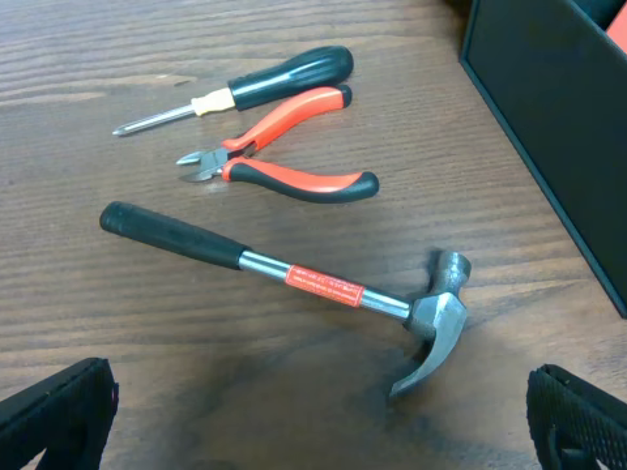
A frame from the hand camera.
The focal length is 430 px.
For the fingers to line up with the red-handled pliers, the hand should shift 0.2 inches to the left.
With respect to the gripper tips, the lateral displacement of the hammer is 1.8 inches to the right.
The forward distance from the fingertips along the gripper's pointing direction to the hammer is 2.8 inches.
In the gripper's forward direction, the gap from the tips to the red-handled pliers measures 5.1 inches.
